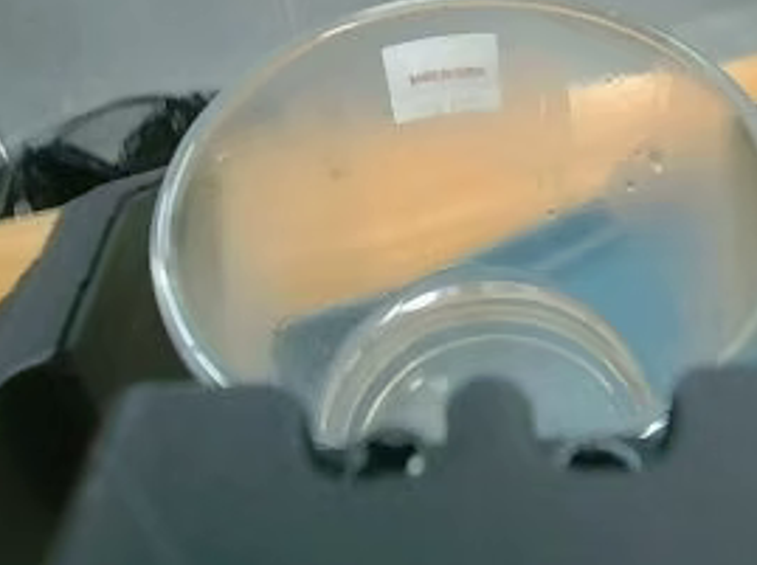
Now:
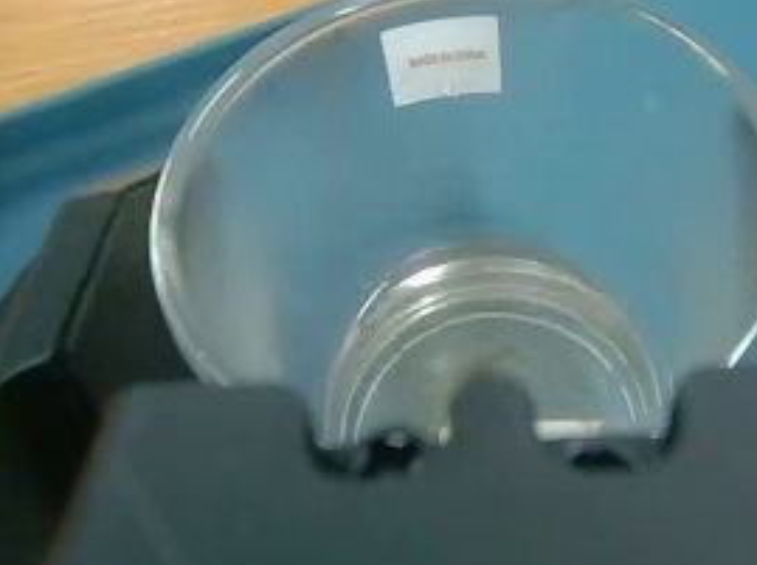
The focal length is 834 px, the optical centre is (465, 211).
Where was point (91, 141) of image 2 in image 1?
hidden
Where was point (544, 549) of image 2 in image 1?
on the gripper
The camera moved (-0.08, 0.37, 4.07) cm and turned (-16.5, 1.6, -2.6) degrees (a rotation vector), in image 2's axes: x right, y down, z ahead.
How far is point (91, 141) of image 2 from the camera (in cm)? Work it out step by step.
In image 1: hidden, so can't triangulate
Depth ≈ 18.2 cm
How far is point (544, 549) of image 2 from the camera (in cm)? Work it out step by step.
In image 1: it moves with the camera, so can't triangulate
Depth ≈ 4.8 cm
